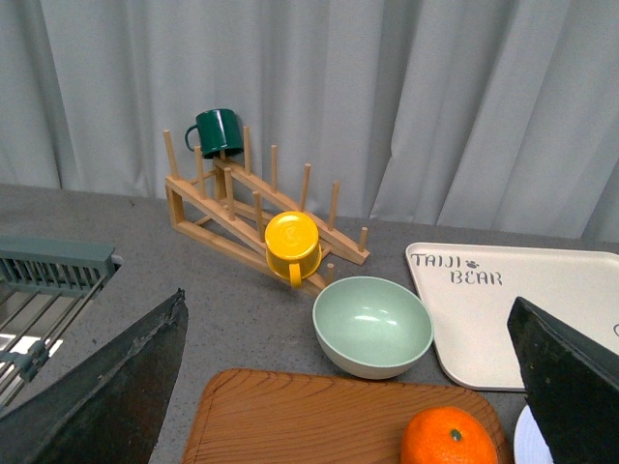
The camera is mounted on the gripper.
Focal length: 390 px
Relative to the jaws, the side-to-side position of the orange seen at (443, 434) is 0.097 m to the right.
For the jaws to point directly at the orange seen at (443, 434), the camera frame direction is down.
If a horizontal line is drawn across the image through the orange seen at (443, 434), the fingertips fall above it.
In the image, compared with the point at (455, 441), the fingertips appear higher.
